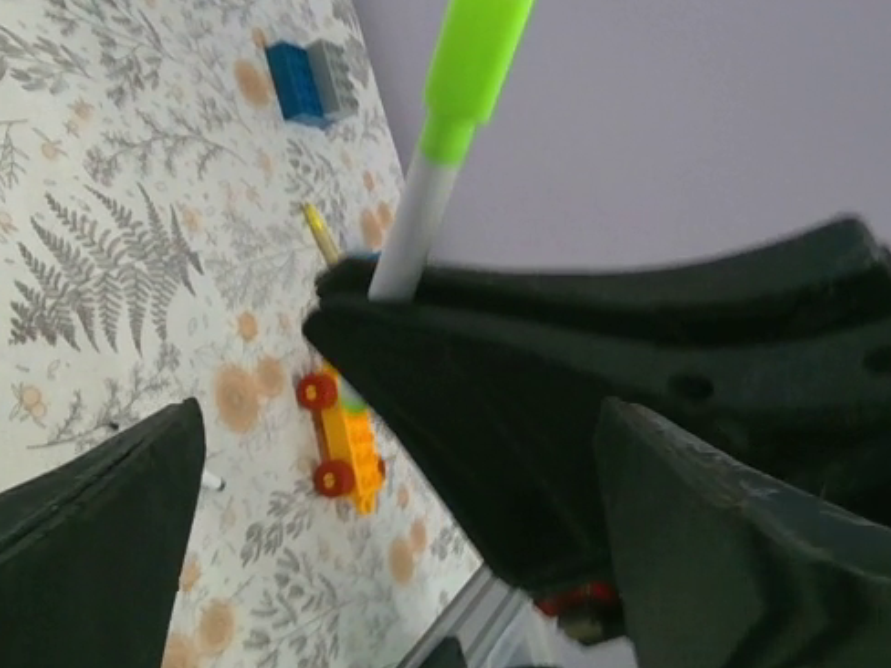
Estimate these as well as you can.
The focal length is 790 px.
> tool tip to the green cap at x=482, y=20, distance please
72 mm.
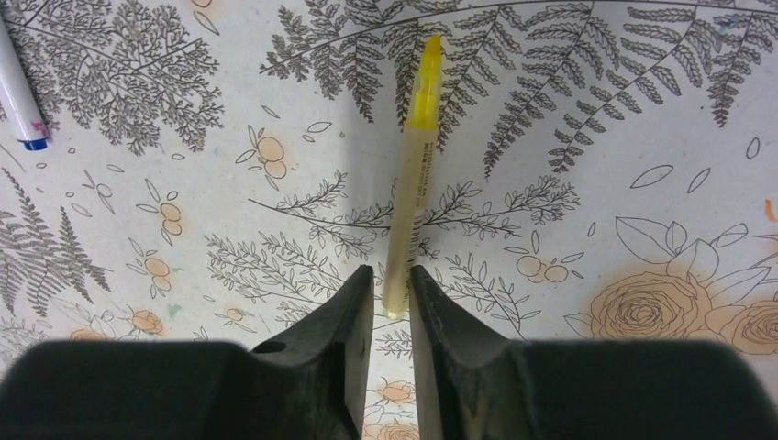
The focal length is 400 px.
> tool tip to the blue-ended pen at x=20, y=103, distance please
153 mm.
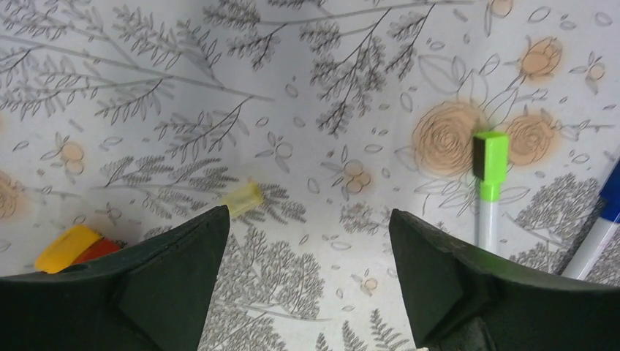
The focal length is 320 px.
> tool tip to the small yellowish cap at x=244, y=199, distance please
38 mm.
